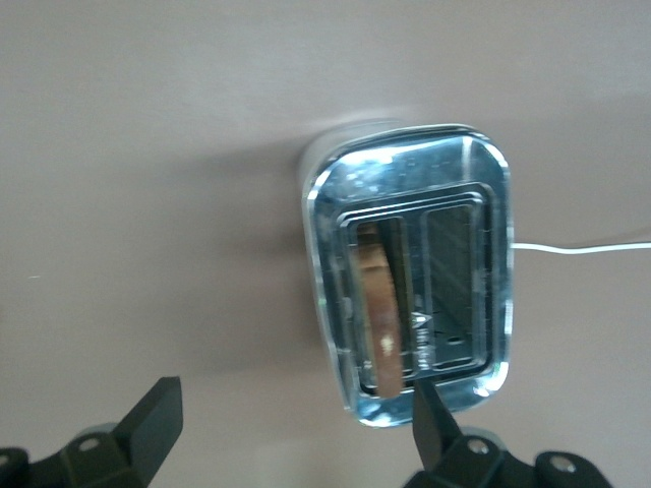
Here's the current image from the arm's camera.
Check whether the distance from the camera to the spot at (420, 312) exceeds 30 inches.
Nope.
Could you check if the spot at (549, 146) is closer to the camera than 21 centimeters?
Nope.
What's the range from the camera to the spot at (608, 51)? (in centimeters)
44.0
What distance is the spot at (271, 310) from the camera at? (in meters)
0.498
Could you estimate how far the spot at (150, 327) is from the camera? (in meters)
0.490
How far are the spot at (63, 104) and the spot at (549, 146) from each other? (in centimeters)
54.4
